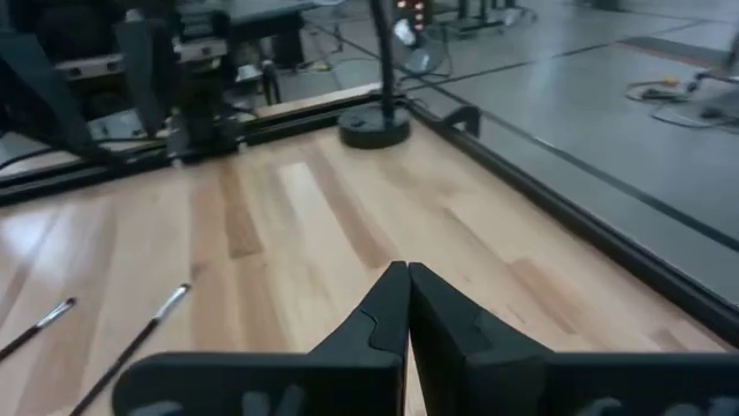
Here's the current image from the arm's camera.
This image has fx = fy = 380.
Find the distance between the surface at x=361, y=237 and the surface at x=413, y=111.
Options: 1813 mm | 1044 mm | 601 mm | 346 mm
346 mm
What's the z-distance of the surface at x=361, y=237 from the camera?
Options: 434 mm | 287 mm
434 mm
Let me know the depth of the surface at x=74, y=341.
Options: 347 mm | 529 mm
347 mm
